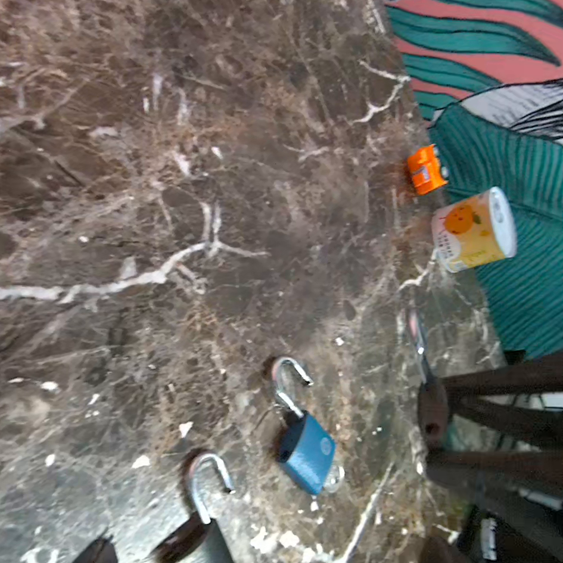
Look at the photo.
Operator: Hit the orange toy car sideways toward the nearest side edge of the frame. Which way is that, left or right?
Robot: right
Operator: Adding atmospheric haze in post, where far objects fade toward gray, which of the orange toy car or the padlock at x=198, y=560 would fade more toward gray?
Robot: the orange toy car
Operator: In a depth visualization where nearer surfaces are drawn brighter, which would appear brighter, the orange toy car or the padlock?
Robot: the padlock
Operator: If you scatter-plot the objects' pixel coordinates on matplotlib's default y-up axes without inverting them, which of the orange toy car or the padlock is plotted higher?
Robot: the padlock
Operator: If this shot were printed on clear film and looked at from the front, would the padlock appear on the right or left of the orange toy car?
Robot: left
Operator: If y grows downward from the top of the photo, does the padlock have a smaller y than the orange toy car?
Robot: no
